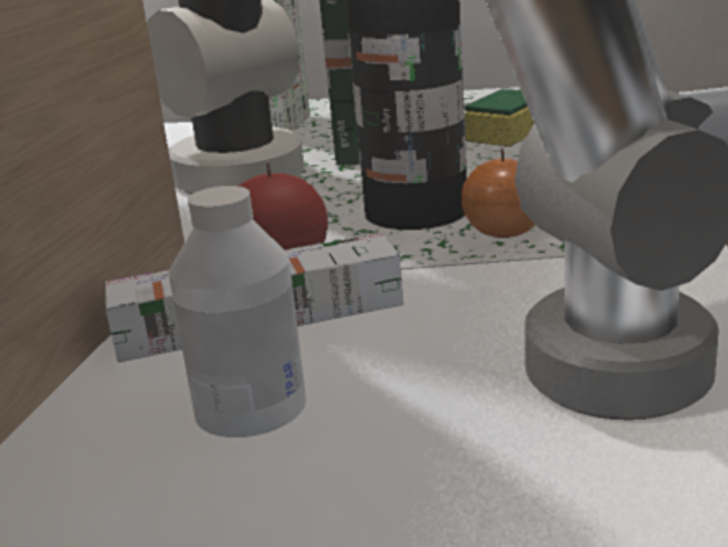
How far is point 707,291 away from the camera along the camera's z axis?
589mm

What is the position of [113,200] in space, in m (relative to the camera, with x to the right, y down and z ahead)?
(-0.160, -0.048, 0.609)

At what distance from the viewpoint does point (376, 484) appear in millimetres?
438

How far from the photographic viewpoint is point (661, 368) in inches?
17.61

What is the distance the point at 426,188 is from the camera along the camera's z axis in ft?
2.35

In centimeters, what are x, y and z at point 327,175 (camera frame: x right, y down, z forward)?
(-3.5, -9.4, 87.9)

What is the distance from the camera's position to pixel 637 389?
45.1 centimetres

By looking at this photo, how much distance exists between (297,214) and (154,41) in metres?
0.29

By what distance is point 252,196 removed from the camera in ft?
2.10

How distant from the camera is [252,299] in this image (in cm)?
45.7

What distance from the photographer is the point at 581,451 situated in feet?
1.46

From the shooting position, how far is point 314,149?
3.164 feet

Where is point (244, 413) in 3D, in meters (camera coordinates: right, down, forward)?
(-0.061, 0.072, 0.480)

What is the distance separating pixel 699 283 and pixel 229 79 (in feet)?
1.43

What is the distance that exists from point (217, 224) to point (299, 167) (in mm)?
424
